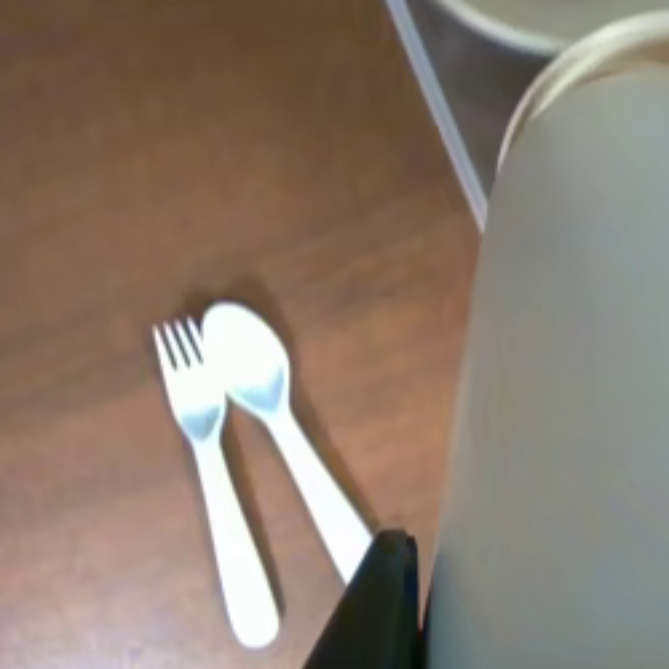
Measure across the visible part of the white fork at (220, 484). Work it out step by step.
Physical span: about 16.3 cm
Edges: (176, 323), (264, 646)
Span in the image = sqrt((264 - 176)^2 + (646 - 323)^2) = 335 px
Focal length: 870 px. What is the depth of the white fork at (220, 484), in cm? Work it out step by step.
Distance = focal length * physical span / span in the image = 870 * 16.3 / 335 = 42.3 cm
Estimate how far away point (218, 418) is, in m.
0.402
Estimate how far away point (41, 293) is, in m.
0.402
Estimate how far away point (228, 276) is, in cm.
40.1
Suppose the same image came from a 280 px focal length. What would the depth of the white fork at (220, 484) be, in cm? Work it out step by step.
Distance = focal length * physical span / span in the image = 280 * 16.3 / 335 = 13.6 cm
